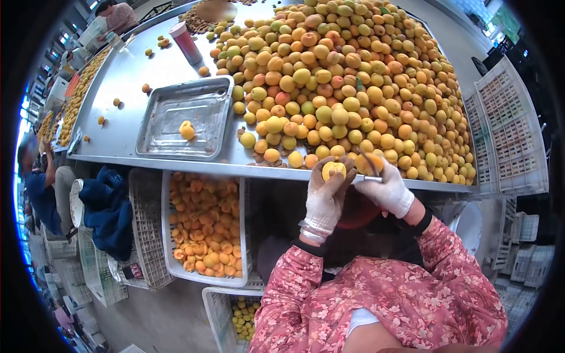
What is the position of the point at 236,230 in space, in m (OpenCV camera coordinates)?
(-0.193, 0.197, 0.615)

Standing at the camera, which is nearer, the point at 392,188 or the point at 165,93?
the point at 392,188

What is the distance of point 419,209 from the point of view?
10.56 inches

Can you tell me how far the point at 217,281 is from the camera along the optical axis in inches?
20.92

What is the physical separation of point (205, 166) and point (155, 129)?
0.287m

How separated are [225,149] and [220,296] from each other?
0.634m

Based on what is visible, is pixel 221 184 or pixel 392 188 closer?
pixel 392 188

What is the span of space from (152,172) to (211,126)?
0.474 m

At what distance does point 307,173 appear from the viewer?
0.432 metres

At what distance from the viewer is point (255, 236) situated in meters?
0.723

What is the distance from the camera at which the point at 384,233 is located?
29.80 inches

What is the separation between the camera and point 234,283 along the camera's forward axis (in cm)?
51.9

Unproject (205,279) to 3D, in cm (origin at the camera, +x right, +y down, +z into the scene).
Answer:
(-31.4, 38.7, 54.4)

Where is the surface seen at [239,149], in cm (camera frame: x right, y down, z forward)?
(-14.5, -7.7, 50.3)

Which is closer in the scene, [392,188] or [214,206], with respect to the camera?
[392,188]

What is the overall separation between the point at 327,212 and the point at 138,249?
0.699 meters

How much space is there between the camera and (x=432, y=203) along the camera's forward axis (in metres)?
0.808

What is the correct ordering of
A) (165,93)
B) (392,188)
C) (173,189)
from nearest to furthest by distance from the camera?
(392,188) → (165,93) → (173,189)

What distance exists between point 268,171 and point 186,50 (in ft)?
1.818

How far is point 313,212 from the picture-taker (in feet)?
1.089

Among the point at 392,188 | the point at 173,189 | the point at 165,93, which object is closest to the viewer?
the point at 392,188

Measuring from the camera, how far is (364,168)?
30.7cm

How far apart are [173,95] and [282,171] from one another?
0.478 m
